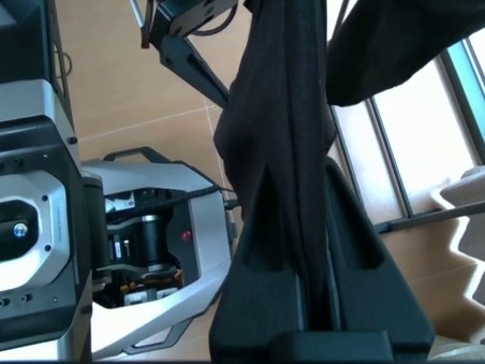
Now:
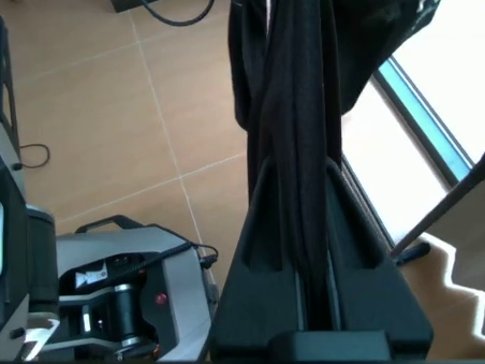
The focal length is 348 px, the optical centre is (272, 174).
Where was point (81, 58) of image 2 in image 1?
out of view
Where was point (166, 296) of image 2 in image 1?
[191, 234]
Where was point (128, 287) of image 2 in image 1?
[154, 218]
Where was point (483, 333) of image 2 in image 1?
[474, 297]
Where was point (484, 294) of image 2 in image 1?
[484, 264]
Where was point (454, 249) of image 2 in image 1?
[467, 219]
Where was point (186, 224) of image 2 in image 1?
[209, 161]
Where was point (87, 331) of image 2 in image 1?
[118, 257]
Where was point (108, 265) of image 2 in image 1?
[136, 196]
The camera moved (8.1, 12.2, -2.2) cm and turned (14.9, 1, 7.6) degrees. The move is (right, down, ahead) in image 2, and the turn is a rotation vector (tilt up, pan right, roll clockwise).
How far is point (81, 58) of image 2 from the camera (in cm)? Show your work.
Match in image 1: out of view, so can't triangulate
Depth by eye: about 170.3 cm
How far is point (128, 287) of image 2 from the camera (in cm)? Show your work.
Match in image 1: (154, 218)
Lens distortion: small
Corrected for the turn = (154, 218) rotated by (-14.9, -1, -7.6) degrees = (152, 333)
Disparity in y = 333 - 287 = 46 px
Pixels from centre = 333 - 174 = 159 px
Depth = (focal length * move down - pixels from centre * move ahead) / disparity = (348 * 12.2 - 159 * (-2.2)) / 46 = (4245.6 - (-349.8)) / 46 = 4595.4 / 46 = 99.9 cm
